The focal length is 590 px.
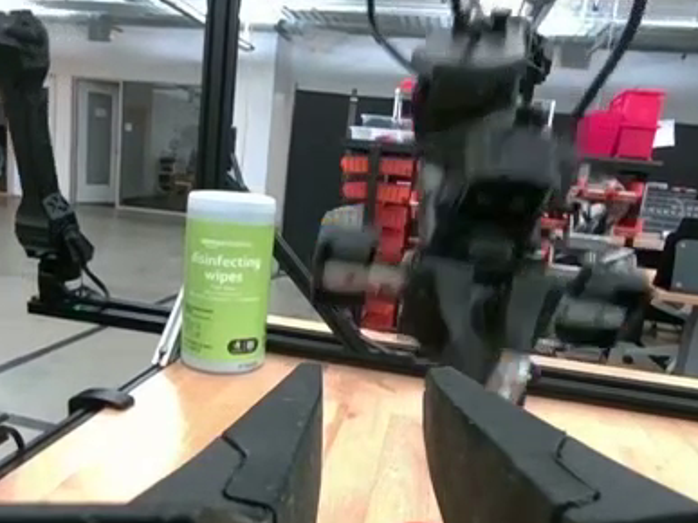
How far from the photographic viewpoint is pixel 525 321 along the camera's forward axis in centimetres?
30.4

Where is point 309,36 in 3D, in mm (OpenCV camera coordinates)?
(-362, -1990, 5257)

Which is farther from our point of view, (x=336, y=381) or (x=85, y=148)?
(x=85, y=148)

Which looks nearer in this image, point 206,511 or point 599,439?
point 206,511

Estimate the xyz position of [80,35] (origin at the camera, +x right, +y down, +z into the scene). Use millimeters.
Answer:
(-2440, -2052, 5215)

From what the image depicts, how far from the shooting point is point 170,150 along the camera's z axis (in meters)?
5.472

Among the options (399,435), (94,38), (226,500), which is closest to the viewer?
(226,500)

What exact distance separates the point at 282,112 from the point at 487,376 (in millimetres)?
5144

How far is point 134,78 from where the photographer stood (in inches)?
208.99

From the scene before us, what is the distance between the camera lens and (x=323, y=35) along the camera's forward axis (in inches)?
207.48

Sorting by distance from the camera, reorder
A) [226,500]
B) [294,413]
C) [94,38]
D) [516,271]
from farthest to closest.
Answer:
[94,38] → [516,271] → [294,413] → [226,500]

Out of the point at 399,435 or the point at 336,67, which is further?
the point at 336,67

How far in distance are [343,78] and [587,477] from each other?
18.111ft

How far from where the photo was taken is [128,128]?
5.372 meters

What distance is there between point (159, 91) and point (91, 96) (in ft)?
2.052

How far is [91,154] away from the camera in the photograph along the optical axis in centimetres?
535.9

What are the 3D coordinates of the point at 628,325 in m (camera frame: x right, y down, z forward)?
(0.163, 0.038, 0.352)

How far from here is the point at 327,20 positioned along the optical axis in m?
5.332

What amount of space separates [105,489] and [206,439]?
4.57 inches

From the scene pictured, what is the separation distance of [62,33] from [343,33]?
2.544 meters

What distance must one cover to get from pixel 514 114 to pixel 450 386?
269mm

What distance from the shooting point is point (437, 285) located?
1.039 feet

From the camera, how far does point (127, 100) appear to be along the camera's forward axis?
5333 mm
